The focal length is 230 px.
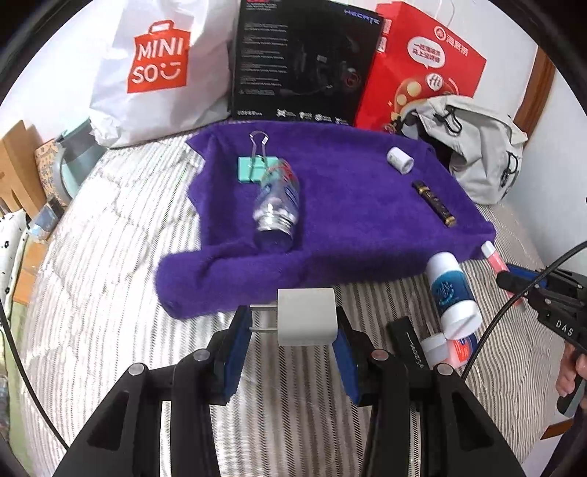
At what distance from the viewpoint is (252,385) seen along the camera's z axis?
0.129 metres

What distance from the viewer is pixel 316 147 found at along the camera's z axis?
277mm

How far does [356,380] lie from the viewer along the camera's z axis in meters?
0.069

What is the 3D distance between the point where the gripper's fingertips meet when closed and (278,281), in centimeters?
2.3

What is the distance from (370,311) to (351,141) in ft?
0.782

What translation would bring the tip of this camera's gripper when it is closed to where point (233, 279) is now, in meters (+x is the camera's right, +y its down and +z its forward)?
(-0.034, -0.020, 0.002)

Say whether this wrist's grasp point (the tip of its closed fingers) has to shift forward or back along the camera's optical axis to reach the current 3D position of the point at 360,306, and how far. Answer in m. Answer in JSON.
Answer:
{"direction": "forward", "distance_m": 0.039}

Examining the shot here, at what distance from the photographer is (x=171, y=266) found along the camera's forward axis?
12.4cm

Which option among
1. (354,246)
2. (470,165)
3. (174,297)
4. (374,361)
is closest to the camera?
(374,361)

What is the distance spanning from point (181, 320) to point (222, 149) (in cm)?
18.2

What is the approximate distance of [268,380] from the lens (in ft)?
0.433

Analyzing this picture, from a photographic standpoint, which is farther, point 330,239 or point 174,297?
point 330,239

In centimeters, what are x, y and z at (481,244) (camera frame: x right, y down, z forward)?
(22.8, -1.2, 19.5)

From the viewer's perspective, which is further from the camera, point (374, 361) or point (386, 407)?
point (374, 361)

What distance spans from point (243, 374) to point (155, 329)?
73mm

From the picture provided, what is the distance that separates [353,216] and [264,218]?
99 millimetres

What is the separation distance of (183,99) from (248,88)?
0.106 m

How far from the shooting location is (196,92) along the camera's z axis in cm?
23.1

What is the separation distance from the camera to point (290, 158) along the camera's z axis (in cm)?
26.2

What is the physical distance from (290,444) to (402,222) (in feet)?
0.769

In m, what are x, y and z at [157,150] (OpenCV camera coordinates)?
(-0.193, -0.152, 0.261)

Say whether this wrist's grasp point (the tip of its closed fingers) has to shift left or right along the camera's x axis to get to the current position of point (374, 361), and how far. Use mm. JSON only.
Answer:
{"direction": "right", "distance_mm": 32}

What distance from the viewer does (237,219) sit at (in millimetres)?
195

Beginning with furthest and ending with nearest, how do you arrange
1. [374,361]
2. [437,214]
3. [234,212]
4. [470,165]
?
1. [470,165]
2. [437,214]
3. [234,212]
4. [374,361]

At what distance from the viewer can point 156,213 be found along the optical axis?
19.9cm

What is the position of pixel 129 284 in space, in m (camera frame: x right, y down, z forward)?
(-0.136, 0.026, 0.154)

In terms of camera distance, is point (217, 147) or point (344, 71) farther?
point (344, 71)
